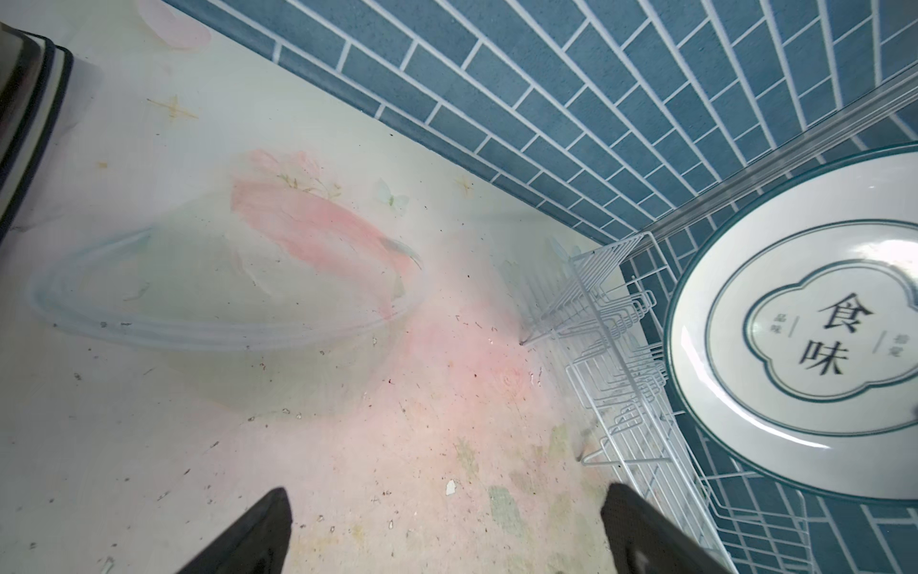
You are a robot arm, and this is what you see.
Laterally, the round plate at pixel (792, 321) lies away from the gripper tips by 10.1 in to the right.
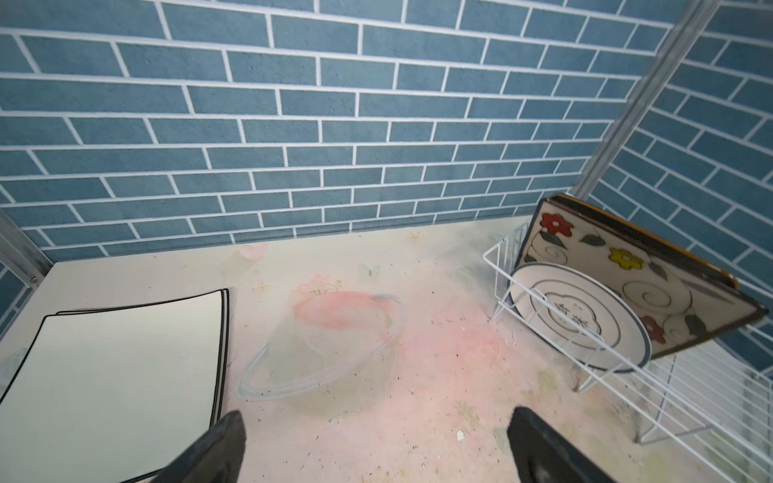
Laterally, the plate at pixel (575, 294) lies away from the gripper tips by 10.6 in to the right.
